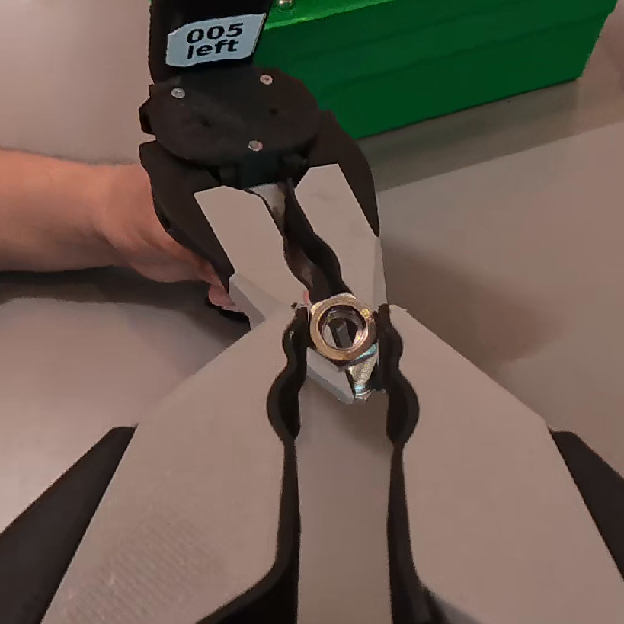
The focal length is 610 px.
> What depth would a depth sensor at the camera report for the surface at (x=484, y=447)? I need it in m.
0.089
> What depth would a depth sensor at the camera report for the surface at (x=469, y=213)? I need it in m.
0.397
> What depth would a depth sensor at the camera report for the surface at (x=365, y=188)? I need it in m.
0.267
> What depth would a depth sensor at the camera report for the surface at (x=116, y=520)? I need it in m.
0.079
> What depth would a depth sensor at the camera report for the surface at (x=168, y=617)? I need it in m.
0.065
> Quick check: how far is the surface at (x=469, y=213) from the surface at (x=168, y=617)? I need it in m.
0.364
